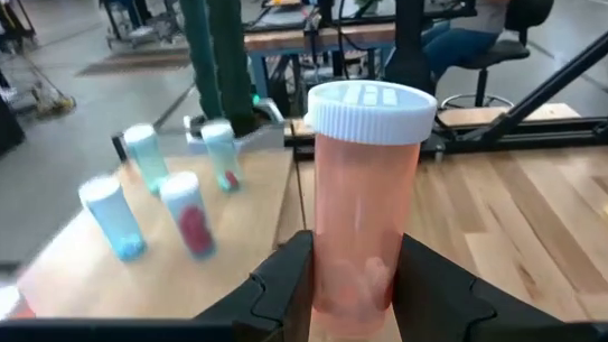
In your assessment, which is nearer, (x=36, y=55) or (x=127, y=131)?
(x=127, y=131)

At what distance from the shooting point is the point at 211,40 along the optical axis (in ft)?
1.345

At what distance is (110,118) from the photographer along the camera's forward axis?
10.643 feet

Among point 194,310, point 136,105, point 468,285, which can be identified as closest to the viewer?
point 468,285

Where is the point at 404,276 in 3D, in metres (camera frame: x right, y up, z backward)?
(0.024, -0.025, -0.085)

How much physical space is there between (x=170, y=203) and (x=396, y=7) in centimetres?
43.2

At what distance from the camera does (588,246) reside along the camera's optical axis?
414 millimetres

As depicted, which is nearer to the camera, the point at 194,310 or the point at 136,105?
the point at 194,310

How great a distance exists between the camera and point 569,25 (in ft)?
12.873

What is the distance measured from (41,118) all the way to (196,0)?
3800 mm

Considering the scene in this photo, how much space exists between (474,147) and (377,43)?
1044 mm

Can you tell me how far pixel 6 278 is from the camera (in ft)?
5.657

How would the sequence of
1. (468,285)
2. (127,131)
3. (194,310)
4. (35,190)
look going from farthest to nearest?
(35,190) → (127,131) → (194,310) → (468,285)

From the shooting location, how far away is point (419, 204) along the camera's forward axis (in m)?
0.519

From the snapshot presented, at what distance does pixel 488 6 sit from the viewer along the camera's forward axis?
5.320ft

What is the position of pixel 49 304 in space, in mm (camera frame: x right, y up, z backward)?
(-176, -92, -255)

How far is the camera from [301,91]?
271.0cm

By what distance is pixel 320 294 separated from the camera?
94 mm

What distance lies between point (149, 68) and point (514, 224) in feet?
15.002

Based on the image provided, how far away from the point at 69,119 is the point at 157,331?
3.904m

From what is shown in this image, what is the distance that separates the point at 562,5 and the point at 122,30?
6.031 meters

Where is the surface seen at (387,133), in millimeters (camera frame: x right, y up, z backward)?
(17, 7, -72)

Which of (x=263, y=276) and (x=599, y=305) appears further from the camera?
(x=599, y=305)
